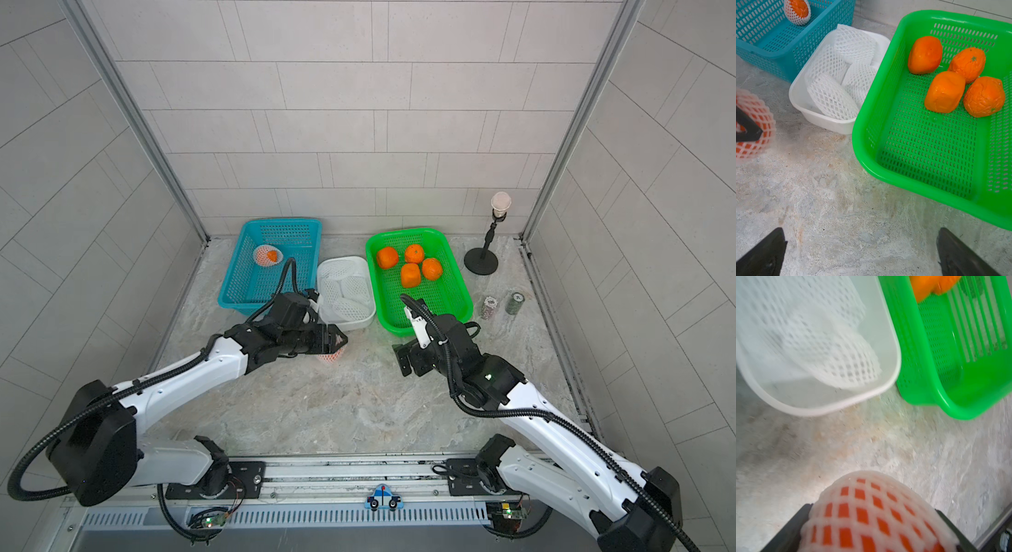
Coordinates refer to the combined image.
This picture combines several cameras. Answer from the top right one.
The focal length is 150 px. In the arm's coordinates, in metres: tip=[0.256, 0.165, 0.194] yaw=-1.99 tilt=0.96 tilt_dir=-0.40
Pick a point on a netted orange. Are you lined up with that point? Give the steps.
Netted orange: pixel (745, 143)
Going straight down, the gripper lands at: (863, 235)
Gap right in the picture: about -0.138 m
Gap up in the picture: about 0.089 m
Picture right, in the arm's axes = (cos(yaw), sin(yaw)) = (cos(-1.99), sin(-1.99)) = (-0.407, -0.913)
Picture up, in the arm's axes = (-sin(yaw), cos(yaw)) = (0.913, -0.407)
Move = gap right * picture right + gap up * picture up = -0.138 * (-0.407, -0.913) + 0.089 * (0.913, -0.407) = (0.137, 0.090) m
Goal = tip + move = (0.256, 0.165) + (0.137, 0.090) = (0.393, 0.255) m
Distance to move = sqrt(0.137^2 + 0.090^2) = 0.164 m
Lined up (within 0.02 m)? 0.164 >= 0.02, so no
